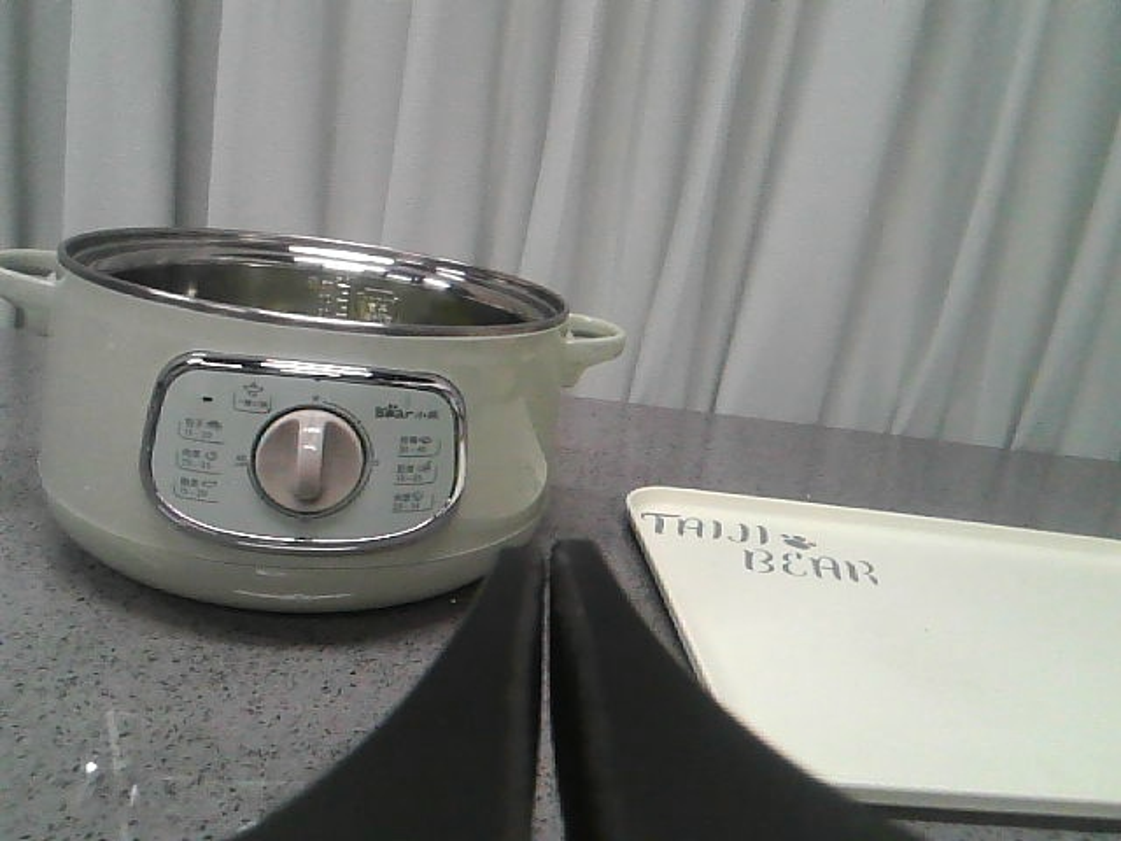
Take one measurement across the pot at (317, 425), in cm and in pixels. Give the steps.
Physical size ≈ 21.9 cm
Opposite edges: (44, 403), (551, 444)
Size in the image = √((551 − 44)² + (444 − 403)²) = 509 px
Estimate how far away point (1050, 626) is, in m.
0.469
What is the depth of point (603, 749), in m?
0.070
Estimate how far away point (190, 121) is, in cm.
73.7
